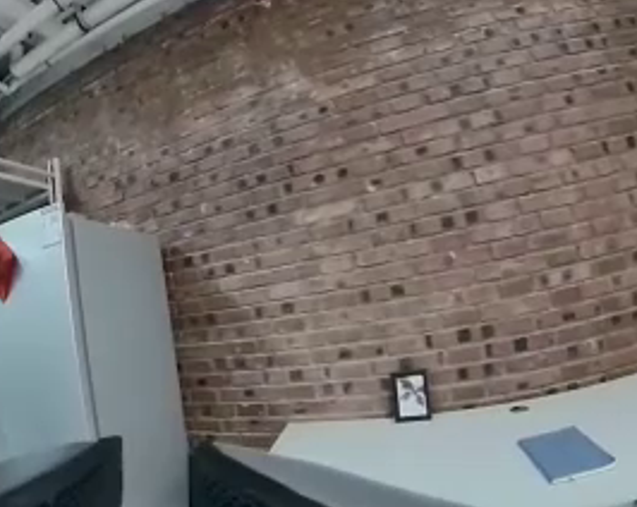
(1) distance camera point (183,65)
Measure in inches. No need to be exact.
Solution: 53 in
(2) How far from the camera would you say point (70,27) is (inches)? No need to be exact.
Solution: 45 in
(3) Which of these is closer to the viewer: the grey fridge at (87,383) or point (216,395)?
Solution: the grey fridge at (87,383)
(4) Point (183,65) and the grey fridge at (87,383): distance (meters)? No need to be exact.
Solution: 1.28 m
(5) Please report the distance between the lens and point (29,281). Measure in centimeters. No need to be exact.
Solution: 71 cm
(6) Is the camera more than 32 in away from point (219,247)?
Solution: yes
